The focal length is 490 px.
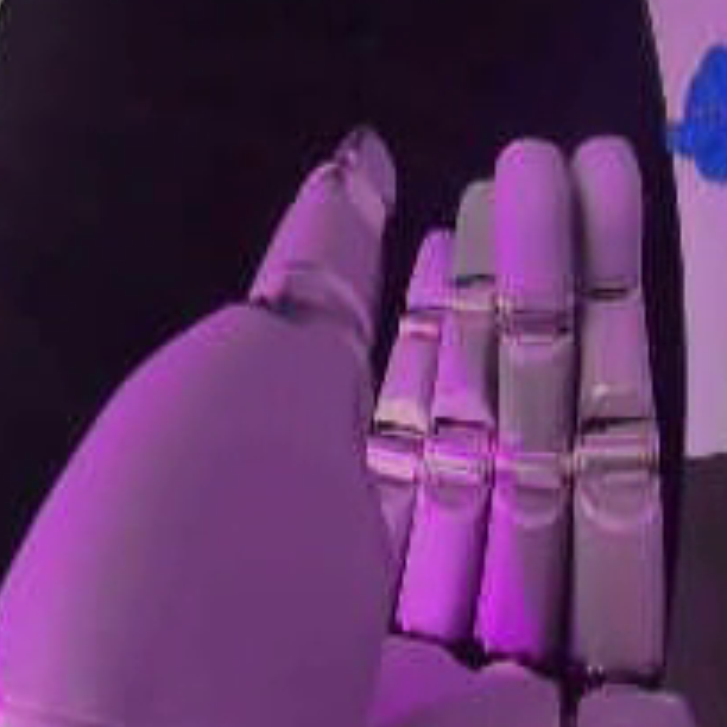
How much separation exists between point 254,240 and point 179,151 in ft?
0.81

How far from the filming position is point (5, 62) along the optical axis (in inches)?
45.17

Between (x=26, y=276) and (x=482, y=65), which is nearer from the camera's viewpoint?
(x=482, y=65)

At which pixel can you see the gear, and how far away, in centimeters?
[718,108], 19.5 centimeters

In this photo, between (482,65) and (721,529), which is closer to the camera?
(721,529)

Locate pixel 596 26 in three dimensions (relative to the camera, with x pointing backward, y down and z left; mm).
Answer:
(-646, -413, -377)

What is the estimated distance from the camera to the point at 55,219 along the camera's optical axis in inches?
36.09

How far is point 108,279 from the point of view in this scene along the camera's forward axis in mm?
838

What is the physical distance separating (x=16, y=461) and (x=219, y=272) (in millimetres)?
584

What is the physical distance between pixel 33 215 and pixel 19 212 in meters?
0.07

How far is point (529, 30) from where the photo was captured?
66.7cm

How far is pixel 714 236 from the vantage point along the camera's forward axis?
23.8cm

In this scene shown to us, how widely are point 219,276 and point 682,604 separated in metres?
0.71

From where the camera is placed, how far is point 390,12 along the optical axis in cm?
74.3

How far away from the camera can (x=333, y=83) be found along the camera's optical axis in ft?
2.46

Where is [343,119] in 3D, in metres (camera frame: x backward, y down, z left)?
(-0.731, -0.310, 0.026)

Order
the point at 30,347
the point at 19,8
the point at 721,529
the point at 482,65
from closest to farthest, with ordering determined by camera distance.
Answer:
1. the point at 721,529
2. the point at 482,65
3. the point at 30,347
4. the point at 19,8

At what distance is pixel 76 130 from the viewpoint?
37.33 inches
